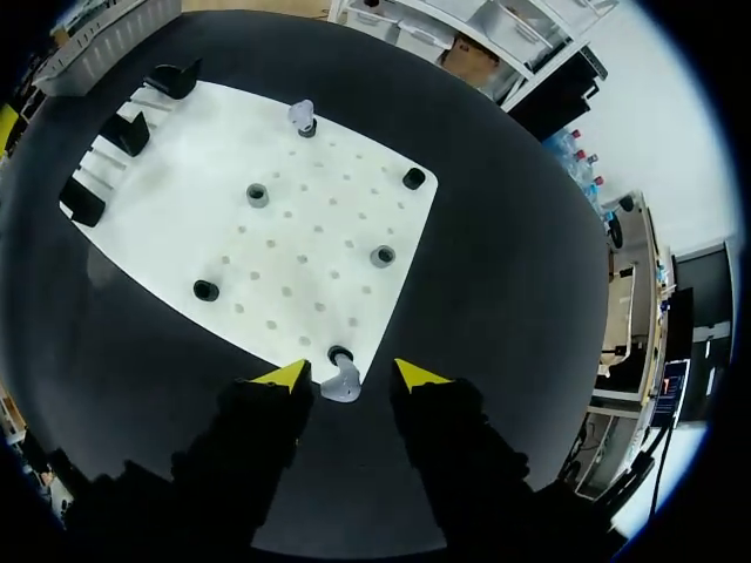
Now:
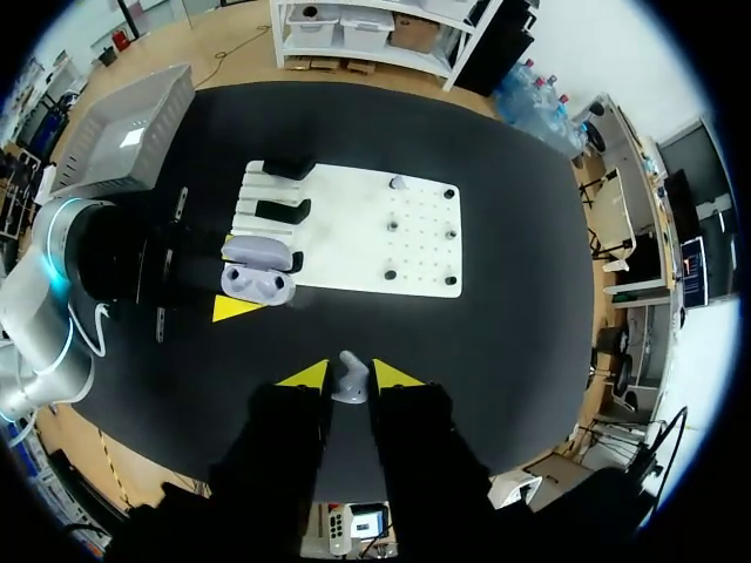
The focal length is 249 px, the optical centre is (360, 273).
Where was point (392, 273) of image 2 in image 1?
[210, 289]
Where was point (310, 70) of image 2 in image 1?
hidden
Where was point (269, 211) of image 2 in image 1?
[112, 129]
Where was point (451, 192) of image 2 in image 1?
[417, 177]
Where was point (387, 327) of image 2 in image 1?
[185, 387]
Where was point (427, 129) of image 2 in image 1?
[421, 91]
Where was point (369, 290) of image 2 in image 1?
[168, 304]
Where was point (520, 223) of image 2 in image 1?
[530, 286]
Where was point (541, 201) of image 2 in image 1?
[567, 263]
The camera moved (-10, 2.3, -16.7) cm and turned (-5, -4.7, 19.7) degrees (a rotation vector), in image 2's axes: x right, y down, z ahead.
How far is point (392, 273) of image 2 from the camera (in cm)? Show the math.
In image 1: (210, 289)
Lens distortion: too large to triangulate
Depth by eye ~ 28.2 cm
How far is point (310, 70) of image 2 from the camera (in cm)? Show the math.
In image 1: hidden, so can't triangulate
Depth by eye ~ 119.7 cm
